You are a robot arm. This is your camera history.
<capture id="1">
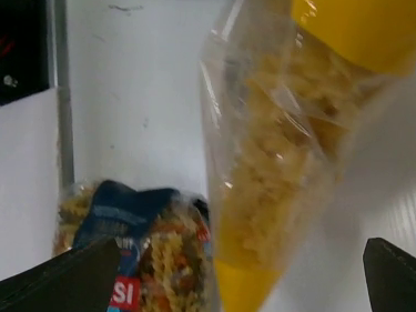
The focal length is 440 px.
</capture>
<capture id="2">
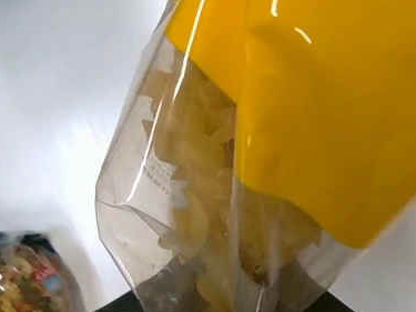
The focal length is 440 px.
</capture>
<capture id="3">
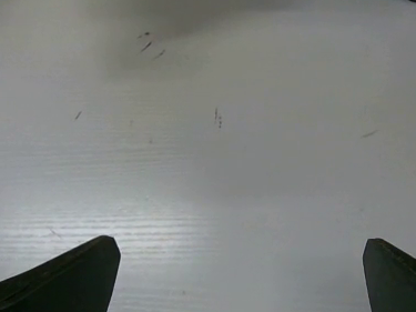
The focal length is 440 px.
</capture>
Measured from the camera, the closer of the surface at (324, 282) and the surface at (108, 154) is the surface at (324, 282).
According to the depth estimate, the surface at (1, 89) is 40 cm from the camera.
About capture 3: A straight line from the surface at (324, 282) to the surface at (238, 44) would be 20 cm long.
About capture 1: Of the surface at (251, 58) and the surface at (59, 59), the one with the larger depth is the surface at (59, 59).
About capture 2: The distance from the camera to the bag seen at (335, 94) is 7 cm.
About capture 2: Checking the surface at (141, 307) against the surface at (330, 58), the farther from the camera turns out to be the surface at (141, 307).
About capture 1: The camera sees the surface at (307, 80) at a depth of 15 cm.
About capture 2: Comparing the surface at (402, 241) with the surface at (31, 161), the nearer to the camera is the surface at (402, 241).
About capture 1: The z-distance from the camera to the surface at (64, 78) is 47 cm.
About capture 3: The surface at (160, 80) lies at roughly 37 cm from the camera.
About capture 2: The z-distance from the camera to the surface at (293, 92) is 7 cm.
